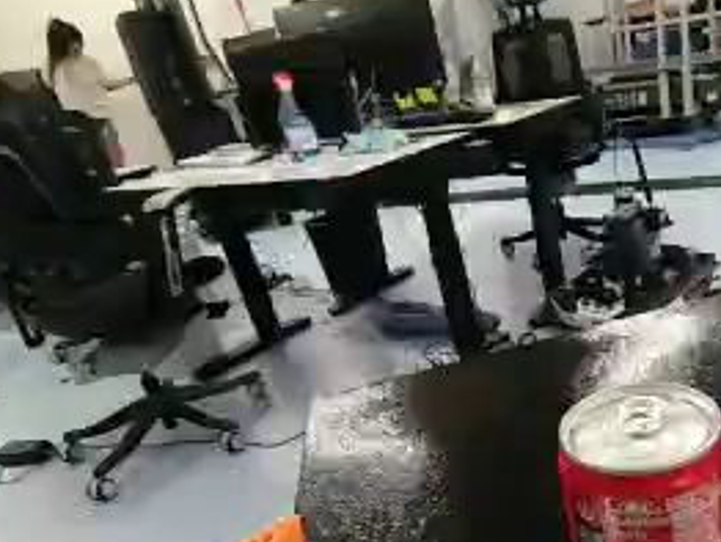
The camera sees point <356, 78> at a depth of 231.9 centimetres.
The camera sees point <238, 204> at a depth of 197.4 centimetres.
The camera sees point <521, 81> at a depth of 270.6 centimetres.
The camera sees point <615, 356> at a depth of 46.0 centimetres.
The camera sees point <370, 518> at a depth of 35.9 centimetres.
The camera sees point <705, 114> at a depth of 524.5 centimetres.
